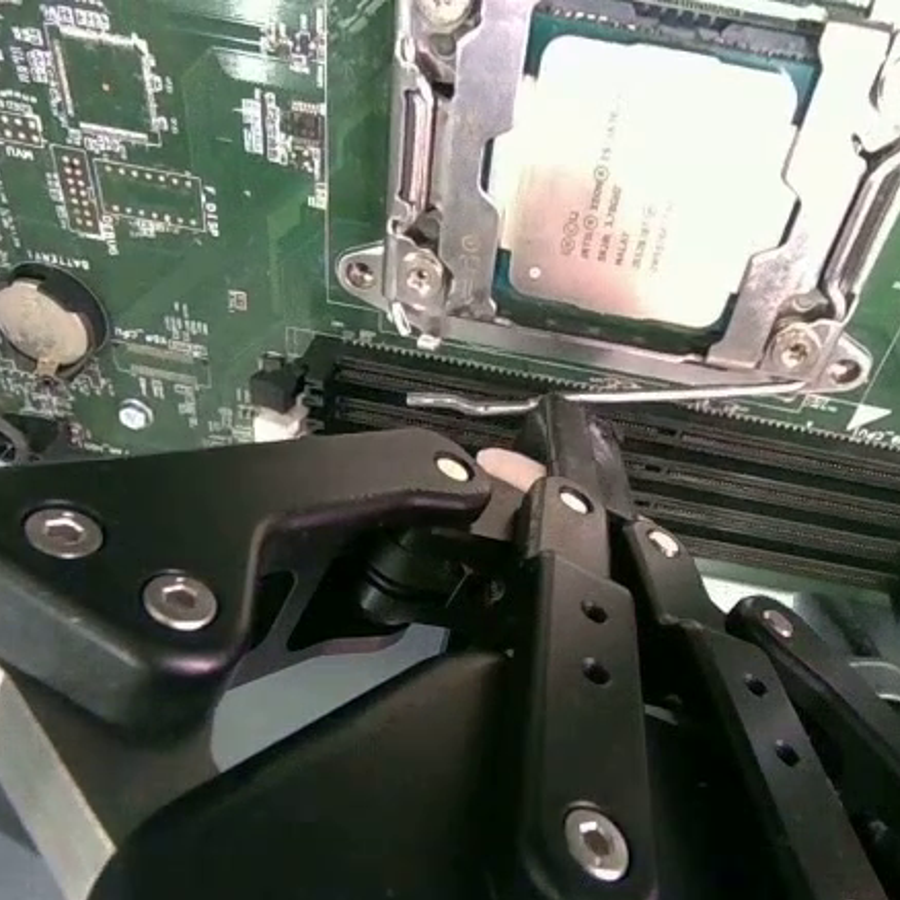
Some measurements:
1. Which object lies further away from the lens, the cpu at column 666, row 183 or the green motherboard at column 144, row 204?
the green motherboard
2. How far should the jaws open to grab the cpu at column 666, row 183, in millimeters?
around 49 millimeters
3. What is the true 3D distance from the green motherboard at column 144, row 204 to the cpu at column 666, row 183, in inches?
around 3.8 inches
